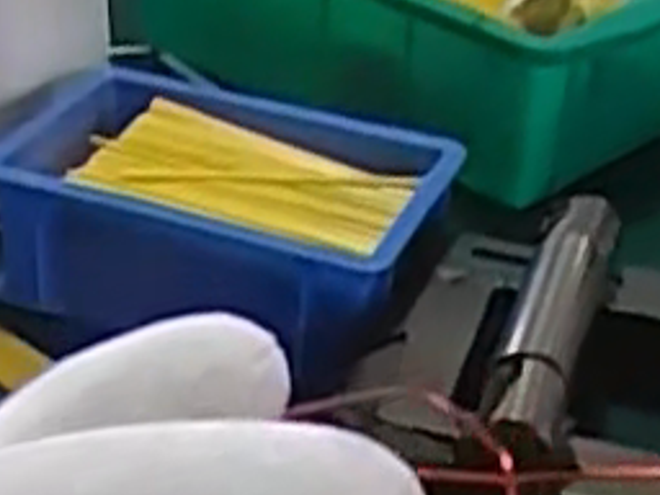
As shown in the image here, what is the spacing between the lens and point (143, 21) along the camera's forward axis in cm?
72.3

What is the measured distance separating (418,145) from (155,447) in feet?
1.29

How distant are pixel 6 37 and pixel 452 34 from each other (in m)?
0.17

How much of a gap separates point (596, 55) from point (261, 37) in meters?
0.15

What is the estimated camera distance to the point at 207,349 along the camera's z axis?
0.595ft

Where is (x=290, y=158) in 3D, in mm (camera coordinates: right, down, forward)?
(-14, -31, 560)

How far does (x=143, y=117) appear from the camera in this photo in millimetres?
560

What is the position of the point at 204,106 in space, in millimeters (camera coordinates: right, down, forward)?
(-45, -51, 579)

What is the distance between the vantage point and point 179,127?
22.20 inches

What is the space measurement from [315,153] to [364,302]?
9.1 centimetres

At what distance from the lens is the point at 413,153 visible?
0.55 metres

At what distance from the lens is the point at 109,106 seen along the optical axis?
0.57 m

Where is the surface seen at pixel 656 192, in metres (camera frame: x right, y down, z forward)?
(0.135, -0.023, 0.669)

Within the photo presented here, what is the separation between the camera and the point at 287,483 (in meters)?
0.15

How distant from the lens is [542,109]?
1.974 feet

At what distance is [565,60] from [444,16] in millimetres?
51

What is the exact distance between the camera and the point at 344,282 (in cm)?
49.1
